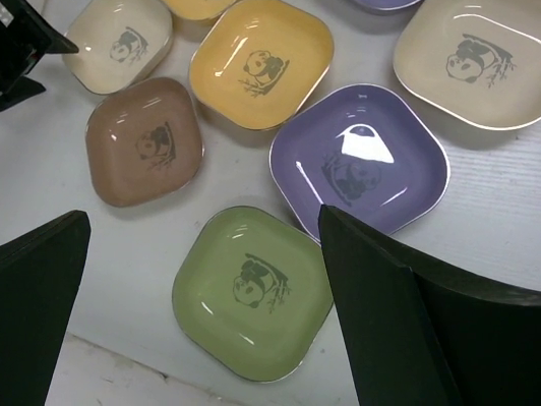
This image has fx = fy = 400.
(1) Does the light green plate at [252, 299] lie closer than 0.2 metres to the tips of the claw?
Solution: Nope.
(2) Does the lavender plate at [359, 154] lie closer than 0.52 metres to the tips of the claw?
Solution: Yep.
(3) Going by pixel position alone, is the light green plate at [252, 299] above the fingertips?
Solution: Nope.
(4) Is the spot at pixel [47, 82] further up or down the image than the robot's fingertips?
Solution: Up.
